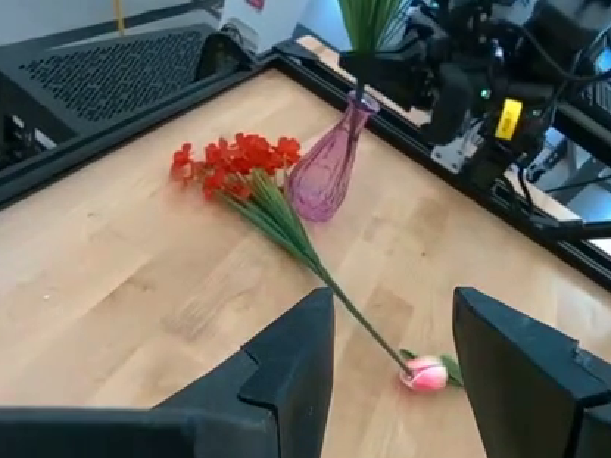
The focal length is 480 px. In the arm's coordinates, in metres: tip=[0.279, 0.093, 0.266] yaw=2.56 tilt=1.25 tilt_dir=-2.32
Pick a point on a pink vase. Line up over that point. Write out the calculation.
Pink vase: pixel (321, 181)
Where the gripper would land: below the image
Gap right in the image: about 0.057 m
Gap up in the image: about 0.377 m
Image right, in the arm's axes = (cos(yaw), sin(yaw)) = (cos(2.56), sin(2.56)) = (-0.836, 0.549)
Image up, in the arm's axes = (-sin(yaw), cos(yaw)) = (-0.549, -0.836)
Move = gap right * image right + gap up * image up = 0.057 * (-0.836, 0.549) + 0.377 * (-0.549, -0.836) = (-0.255, -0.284) m
New position = tip + move = (0.279, 0.093) + (-0.255, -0.284) = (0.024, -0.191) m
Distance to move = sqrt((-0.255)^2 + (-0.284)^2) = 0.382 m
Lined up before the move (within 0.02 m)? 0.382 >= 0.02, so no
